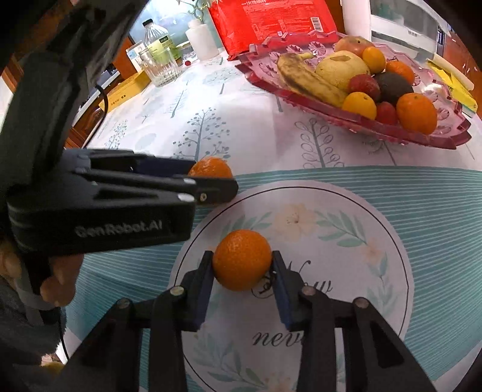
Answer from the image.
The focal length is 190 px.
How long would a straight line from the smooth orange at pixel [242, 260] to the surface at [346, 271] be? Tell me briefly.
About 7.7 cm.
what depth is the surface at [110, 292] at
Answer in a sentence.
That's 15.2 cm.
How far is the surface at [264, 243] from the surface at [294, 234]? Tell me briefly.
3.5 cm or so.
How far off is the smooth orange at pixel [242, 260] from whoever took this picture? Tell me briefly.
About 9.7 cm.
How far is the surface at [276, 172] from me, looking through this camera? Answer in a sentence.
It's roughly 16.0 cm from the lens.
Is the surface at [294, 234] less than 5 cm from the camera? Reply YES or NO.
NO.
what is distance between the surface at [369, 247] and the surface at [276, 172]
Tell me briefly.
10.1 cm
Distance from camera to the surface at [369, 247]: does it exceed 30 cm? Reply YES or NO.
NO.
